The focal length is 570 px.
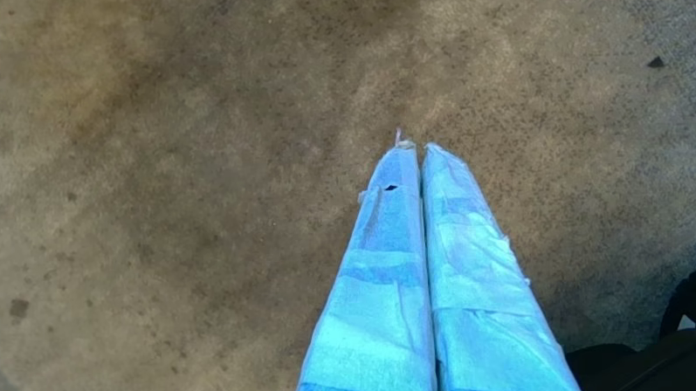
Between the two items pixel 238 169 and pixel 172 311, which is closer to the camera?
pixel 238 169

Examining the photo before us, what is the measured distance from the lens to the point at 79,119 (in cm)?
53.5

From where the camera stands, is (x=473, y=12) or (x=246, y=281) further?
(x=246, y=281)

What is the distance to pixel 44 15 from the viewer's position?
513 mm

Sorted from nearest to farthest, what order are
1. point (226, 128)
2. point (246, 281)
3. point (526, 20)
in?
point (526, 20) → point (226, 128) → point (246, 281)

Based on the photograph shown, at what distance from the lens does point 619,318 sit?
0.558 meters

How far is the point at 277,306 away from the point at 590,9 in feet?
1.337

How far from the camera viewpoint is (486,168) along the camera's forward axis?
52.7 centimetres

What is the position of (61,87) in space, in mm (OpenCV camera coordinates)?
(-266, -100, 528)

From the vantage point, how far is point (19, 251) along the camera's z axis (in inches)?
22.47

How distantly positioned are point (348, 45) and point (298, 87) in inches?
2.33

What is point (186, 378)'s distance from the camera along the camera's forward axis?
1.956ft

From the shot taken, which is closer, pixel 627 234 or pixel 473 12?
pixel 473 12

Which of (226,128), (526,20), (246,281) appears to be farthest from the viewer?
(246,281)

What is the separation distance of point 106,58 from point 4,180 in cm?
16.1

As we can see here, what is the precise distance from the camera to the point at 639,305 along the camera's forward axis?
55.4 cm

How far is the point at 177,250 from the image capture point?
0.562 m

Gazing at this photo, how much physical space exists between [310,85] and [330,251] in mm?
162

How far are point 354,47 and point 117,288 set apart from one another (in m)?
0.337

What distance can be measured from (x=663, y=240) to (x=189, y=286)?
47.0 centimetres

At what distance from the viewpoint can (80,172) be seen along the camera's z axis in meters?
0.547

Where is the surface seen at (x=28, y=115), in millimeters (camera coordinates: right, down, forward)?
(-301, -75, 536)

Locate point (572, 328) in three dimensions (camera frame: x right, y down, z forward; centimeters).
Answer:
(22.8, 13.5, 56.3)
